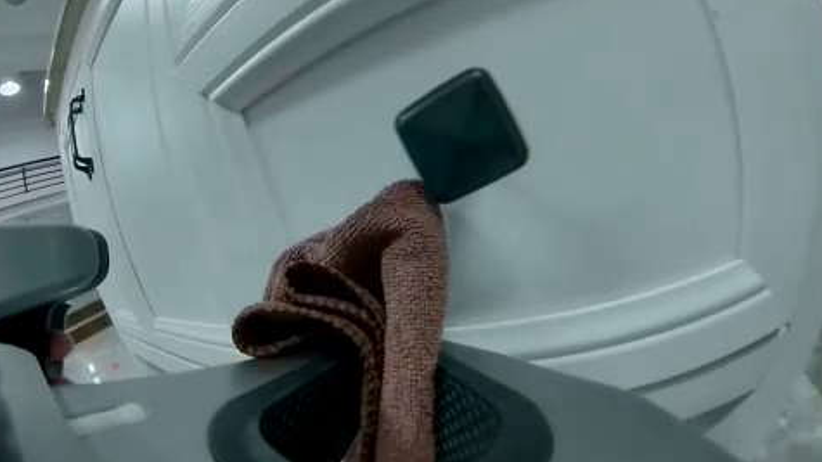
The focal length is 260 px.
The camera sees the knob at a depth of 6.6 cm.
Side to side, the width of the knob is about 3.1 cm.
